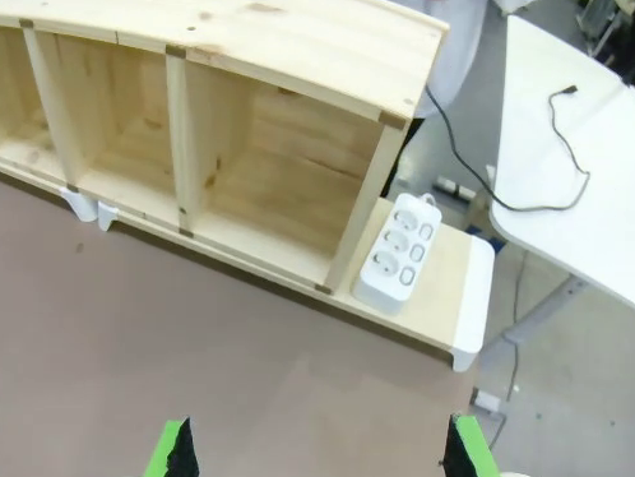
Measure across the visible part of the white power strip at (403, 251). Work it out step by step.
True size: about 7.0 cm
Endpoints: (376, 238), (424, 262)
Size in pixels = sqrt((424 - 376)^2 + (262 - 238)^2) = 54 px
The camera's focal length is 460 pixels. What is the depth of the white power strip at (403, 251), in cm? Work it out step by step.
Distance from the camera = focal length * true size / size in pixels = 460 * 7.0 / 54 = 59.6 cm
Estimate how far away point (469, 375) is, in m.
0.619
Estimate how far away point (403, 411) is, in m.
0.577
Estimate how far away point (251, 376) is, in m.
0.565
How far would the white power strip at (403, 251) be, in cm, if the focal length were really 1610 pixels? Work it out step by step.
Distance from the camera = focal length * true size / size in pixels = 1610 * 7.0 / 54 = 208.7 cm
